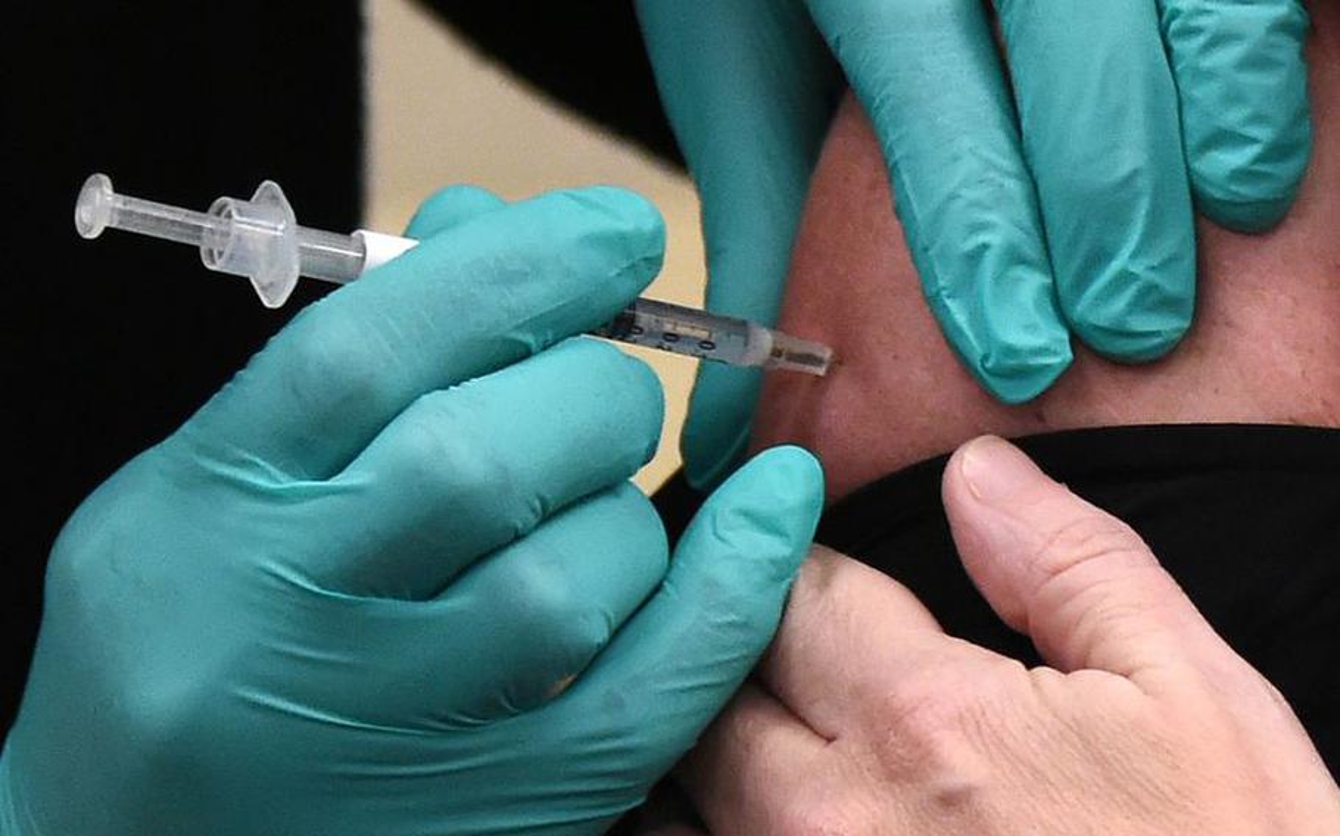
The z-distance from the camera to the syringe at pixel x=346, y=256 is 35 centimeters.
